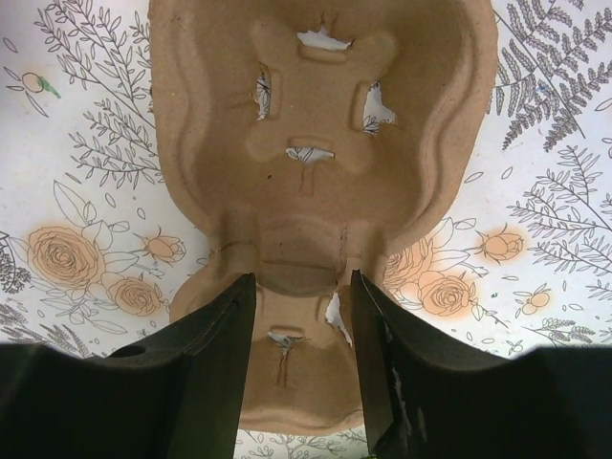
**What is the distance between point [379, 397] and the pulp carrier seen at [316, 115], measured point to point? Answer unknown if you can't see it.**
Approximately 113 millimeters

